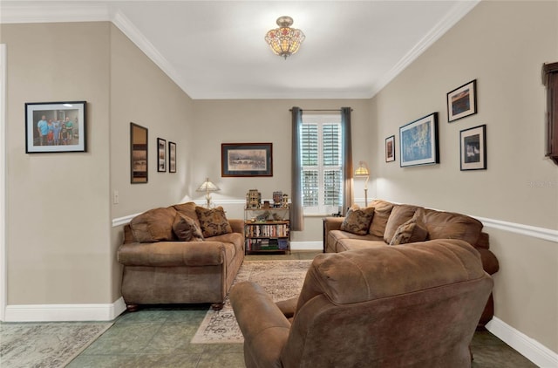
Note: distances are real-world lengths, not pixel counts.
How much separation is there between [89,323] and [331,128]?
461cm

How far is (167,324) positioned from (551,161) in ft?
10.6

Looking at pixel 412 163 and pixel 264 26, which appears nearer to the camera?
pixel 264 26

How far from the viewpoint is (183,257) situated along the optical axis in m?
2.66

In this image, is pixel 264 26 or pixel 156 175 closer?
pixel 264 26

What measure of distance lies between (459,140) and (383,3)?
151cm

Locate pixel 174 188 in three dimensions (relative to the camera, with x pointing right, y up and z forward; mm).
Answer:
(-1625, -75, 4309)

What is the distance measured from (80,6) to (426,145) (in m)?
3.84

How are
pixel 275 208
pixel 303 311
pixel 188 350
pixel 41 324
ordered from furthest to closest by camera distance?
1. pixel 275 208
2. pixel 41 324
3. pixel 188 350
4. pixel 303 311

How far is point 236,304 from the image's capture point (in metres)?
1.38

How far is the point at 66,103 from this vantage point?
2.63m

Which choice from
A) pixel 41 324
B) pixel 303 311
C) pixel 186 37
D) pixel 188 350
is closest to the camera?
pixel 303 311

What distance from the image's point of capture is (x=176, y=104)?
14.5 feet

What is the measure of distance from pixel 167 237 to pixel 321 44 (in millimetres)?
2864

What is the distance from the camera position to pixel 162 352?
83.2 inches

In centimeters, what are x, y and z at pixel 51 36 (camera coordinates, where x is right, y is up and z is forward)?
(-217, 141, 264)

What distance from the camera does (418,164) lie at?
136 inches

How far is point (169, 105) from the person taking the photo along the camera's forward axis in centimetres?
412

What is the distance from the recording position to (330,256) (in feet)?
3.01

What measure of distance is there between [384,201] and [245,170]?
2546 mm

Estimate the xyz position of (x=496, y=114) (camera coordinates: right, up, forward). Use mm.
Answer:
(1777, 566, 2256)

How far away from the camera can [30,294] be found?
104 inches
